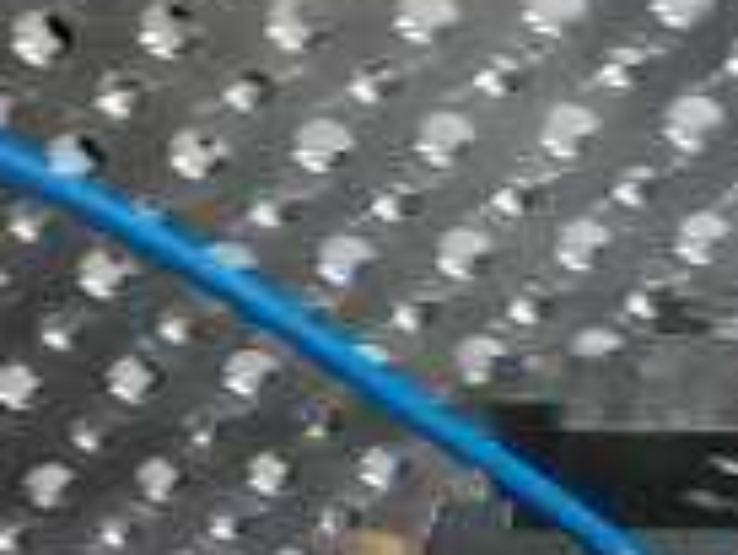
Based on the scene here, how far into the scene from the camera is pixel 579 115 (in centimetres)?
25.8

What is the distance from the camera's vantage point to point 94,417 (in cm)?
29.6

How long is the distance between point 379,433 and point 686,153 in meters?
0.075

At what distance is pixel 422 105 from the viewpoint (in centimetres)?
26.1

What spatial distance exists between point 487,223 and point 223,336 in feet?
0.166

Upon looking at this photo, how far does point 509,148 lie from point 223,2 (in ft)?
0.160

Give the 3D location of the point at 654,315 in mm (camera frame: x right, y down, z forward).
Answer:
(47, 6, 269)

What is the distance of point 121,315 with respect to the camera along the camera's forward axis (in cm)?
28.7

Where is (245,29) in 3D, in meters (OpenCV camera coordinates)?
(-0.019, -0.038, 0.262)

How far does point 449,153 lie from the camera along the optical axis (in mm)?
265

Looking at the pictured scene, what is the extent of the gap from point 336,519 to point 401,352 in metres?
0.037

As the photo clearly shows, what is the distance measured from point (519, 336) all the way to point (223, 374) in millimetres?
52

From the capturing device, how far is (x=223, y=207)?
0.903 ft

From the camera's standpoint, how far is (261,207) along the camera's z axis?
275 mm

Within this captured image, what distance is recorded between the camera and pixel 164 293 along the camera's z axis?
0.284 m

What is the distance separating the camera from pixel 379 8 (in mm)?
256

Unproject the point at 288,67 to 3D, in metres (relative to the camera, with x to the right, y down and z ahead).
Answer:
(-0.012, -0.033, 0.263)
